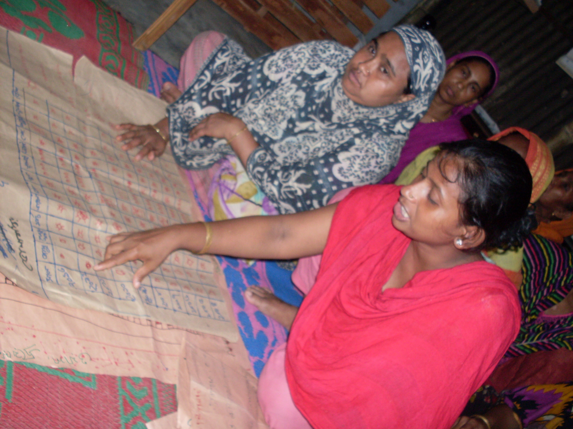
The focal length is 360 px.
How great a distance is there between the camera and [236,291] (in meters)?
1.40

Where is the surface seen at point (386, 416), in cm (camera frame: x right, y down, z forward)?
(28, 57, 100)

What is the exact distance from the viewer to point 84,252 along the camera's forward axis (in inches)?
36.4

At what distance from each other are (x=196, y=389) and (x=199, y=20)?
1942mm

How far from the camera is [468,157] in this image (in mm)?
900

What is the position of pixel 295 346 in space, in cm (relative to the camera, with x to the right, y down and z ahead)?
(3, 42, 116)

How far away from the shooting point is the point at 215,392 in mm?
1054

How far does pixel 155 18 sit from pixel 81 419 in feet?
6.32

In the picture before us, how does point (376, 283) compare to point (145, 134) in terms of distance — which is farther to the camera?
point (145, 134)

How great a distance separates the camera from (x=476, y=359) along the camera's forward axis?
95 cm

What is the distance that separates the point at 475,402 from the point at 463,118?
304 cm

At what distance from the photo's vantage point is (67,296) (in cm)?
82

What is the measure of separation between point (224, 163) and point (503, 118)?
326 centimetres

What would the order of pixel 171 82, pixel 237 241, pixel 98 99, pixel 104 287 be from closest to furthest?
pixel 104 287, pixel 237 241, pixel 98 99, pixel 171 82

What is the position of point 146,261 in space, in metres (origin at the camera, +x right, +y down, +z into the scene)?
(-0.38, 0.13, 0.97)

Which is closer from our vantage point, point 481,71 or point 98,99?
point 98,99

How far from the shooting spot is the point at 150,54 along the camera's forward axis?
6.20 ft

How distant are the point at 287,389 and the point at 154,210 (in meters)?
0.77

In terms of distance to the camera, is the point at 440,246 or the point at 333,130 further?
the point at 333,130

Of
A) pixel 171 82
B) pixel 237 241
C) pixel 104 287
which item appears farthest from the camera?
pixel 171 82

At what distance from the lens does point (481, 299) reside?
966 mm

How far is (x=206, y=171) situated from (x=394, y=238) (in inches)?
36.4

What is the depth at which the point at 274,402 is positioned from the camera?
120 cm
